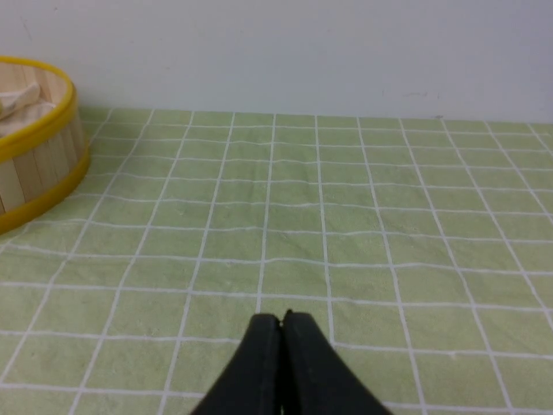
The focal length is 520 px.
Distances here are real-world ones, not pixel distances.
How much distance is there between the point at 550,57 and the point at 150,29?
16.91 inches

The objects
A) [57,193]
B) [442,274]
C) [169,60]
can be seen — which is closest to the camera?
[442,274]

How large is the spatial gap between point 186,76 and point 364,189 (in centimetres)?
25.7

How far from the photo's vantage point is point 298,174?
498 millimetres

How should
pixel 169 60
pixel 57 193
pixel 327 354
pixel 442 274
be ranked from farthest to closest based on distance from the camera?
pixel 169 60 → pixel 57 193 → pixel 442 274 → pixel 327 354

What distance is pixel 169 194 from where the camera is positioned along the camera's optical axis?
465 millimetres

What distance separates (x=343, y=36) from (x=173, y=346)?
0.388 m

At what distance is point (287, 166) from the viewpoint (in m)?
0.511

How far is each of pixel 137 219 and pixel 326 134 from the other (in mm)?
237

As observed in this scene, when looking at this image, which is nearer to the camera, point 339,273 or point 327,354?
point 327,354

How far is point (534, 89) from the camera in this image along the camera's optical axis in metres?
0.587

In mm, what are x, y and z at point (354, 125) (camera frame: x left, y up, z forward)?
(-88, 92, 591)

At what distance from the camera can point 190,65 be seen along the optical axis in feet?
1.937

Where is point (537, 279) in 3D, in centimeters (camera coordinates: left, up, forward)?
(-18.3, -5.1, 37.3)

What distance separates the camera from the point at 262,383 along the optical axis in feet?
0.277

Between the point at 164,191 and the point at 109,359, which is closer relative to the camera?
the point at 109,359

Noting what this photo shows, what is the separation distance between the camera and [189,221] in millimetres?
430

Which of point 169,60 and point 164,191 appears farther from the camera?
point 169,60

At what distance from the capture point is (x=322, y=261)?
1.276 ft

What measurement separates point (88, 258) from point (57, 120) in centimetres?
12.5

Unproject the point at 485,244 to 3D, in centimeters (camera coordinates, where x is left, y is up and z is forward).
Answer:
(-16.1, -2.9, 40.8)

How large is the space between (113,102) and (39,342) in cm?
36.8

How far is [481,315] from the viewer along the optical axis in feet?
1.123
